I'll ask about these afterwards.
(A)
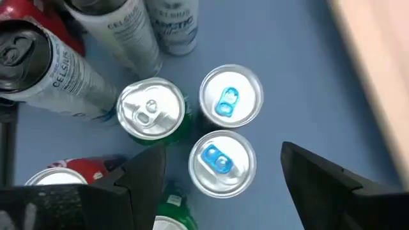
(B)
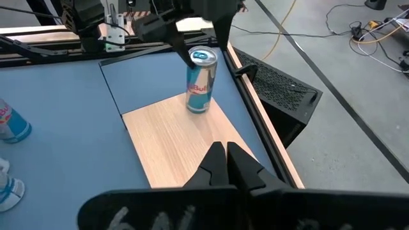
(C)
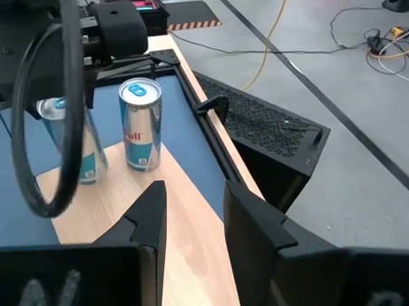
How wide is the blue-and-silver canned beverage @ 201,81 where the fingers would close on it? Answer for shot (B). Approximately 4.8 centimeters.
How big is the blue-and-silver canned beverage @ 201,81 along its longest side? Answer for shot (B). Approximately 13.0 centimeters.
